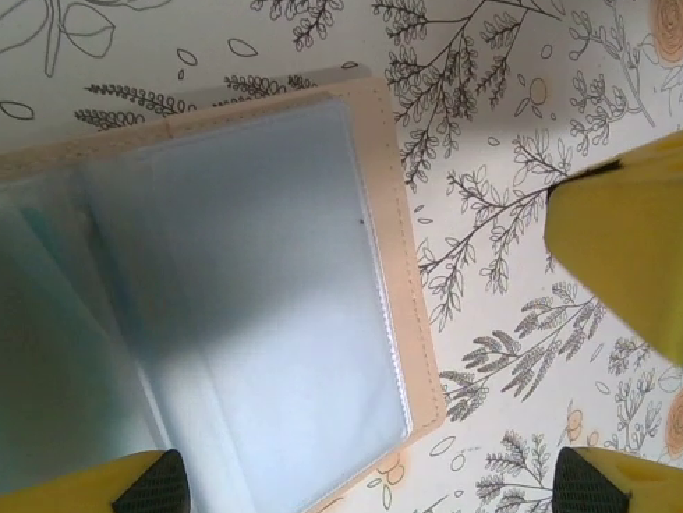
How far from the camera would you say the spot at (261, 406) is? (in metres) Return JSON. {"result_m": 0.131}
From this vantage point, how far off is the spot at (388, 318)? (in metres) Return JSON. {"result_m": 0.157}
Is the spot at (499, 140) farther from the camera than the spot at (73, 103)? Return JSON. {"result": true}
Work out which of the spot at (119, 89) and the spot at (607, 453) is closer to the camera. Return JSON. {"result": "spot at (607, 453)"}
